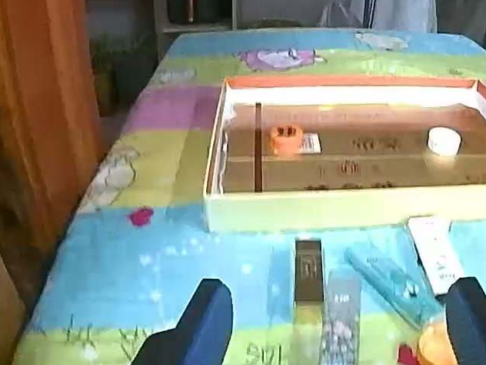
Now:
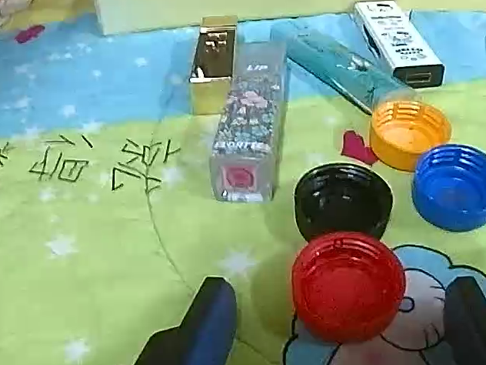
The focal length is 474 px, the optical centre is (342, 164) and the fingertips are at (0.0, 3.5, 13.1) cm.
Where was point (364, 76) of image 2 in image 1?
[414, 303]
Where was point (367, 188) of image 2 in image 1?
out of view
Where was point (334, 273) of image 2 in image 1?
out of view
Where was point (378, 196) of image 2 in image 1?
out of view
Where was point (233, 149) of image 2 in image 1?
out of view
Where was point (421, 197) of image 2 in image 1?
out of view
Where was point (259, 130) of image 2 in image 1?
[347, 356]
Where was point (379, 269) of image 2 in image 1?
out of view
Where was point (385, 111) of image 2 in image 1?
[428, 334]
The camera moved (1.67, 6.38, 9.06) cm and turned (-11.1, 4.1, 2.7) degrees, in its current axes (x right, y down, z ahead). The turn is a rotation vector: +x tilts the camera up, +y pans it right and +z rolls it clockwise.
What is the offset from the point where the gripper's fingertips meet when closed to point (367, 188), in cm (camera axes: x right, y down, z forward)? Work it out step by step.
In image 1: out of view, so can't triangulate
Estimated depth ≈ 14.8 cm
Right of the camera = (x - centre x) * depth / focal length = (367 - 342) * 14.8 / 474 = 0.8 cm
Down from the camera = (y - centre y) * depth / focal length = (188 - 164) * 14.8 / 474 = 0.7 cm
Offset = (right, down, depth) - fingertips = (0.8, 0.7, 14.8) - (0.0, 3.5, 13.1) = (0.8, -2.8, 1.7) cm
Between the fingers? no
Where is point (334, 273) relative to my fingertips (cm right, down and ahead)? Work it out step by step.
In image 1: out of view, so can't triangulate
Estimated depth ≈ 12.6 cm
Right of the camera = (x - centre x) * depth / focal length = (334 - 342) * 12.6 / 474 = -0.2 cm
Down from the camera = (y - centre y) * depth / focal length = (273 - 164) * 12.6 / 474 = 2.9 cm
Offset = (right, down, depth) - fingertips = (-0.2, 2.9, 12.6) - (0.0, 3.5, 13.1) = (-0.2, -0.6, -0.5) cm
Between the fingers? yes
